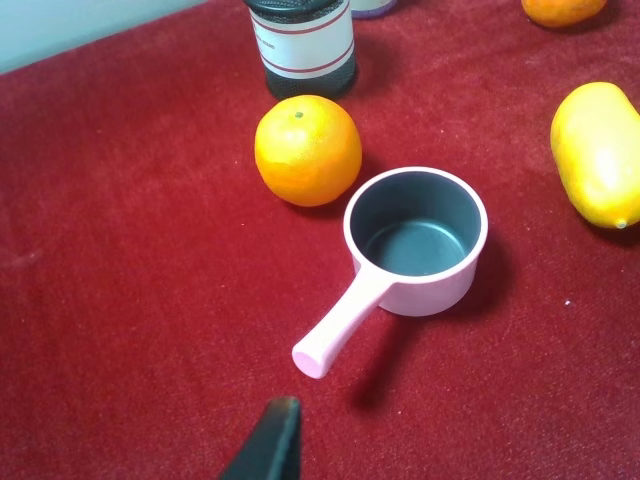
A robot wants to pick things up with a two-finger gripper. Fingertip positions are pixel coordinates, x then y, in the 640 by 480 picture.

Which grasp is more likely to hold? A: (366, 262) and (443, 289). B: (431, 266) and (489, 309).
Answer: B

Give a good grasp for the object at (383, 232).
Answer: [[335, 256], [477, 296]]

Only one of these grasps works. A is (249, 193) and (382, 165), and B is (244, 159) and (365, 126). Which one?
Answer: B

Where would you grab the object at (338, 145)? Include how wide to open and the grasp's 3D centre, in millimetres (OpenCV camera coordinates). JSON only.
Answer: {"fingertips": [[243, 163], [374, 142]], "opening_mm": 90, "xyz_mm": [-11, -61, 413]}

